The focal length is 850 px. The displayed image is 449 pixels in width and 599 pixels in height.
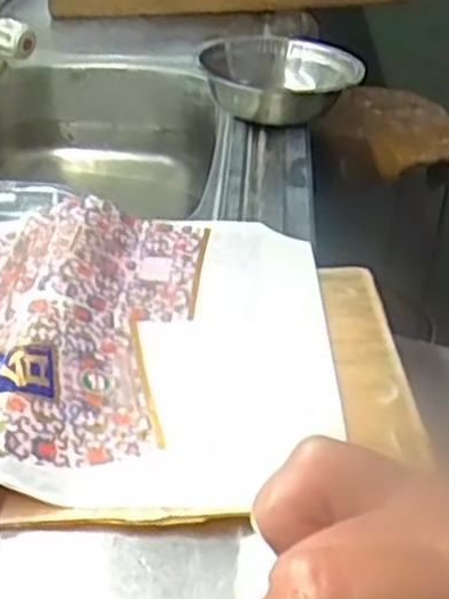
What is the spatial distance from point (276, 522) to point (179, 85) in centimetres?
84.8

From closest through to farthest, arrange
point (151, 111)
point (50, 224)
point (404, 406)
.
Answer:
point (404, 406)
point (50, 224)
point (151, 111)

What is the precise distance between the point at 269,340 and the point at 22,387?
0.15m

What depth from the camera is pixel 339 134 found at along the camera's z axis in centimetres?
137.8

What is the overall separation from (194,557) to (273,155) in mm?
452

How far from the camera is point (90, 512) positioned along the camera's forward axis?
1.334 ft

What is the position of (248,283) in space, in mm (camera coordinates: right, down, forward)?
(16, -11, 571)

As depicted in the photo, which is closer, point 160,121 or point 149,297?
point 149,297

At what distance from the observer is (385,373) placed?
495mm

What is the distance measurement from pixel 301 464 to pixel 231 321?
1.117ft

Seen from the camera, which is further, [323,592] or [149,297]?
[149,297]

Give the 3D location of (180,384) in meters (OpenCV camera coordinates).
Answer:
(-0.025, 0.048, 0.484)

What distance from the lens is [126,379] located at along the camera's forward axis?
0.49m

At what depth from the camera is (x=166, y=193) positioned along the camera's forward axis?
1.00 metres

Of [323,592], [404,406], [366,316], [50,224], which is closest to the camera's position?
[323,592]

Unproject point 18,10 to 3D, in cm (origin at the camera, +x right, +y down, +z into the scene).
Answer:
(-28.2, -39.5, 114.5)

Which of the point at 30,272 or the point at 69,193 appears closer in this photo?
the point at 30,272

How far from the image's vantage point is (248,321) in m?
0.54

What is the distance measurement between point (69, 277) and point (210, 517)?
208mm

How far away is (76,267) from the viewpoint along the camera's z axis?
55.9cm

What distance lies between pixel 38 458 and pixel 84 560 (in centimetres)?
5.6

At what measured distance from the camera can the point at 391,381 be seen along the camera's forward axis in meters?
0.49

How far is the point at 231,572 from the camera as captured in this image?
39.3 centimetres
